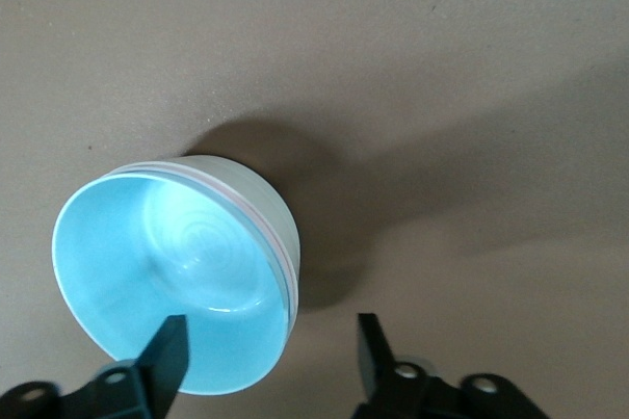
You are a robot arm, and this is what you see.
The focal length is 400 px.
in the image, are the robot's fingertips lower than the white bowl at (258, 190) yes
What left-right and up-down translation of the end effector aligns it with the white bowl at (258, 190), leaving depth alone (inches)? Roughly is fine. 0 inches left / 2 inches up
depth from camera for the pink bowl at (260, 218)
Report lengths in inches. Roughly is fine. approximately 6 inches
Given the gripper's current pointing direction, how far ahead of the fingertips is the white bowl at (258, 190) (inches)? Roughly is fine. approximately 1 inch
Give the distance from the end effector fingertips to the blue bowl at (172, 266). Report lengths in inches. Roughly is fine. approximately 4 inches
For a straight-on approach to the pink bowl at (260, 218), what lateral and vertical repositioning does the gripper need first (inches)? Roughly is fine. 0 inches left / 2 inches up
